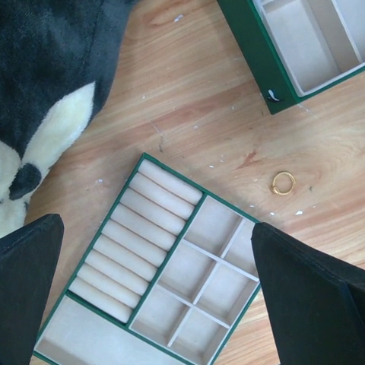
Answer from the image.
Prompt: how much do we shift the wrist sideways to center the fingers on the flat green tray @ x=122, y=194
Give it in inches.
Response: Around 1.3 in left.

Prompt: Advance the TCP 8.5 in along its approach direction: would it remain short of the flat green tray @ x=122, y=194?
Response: No.

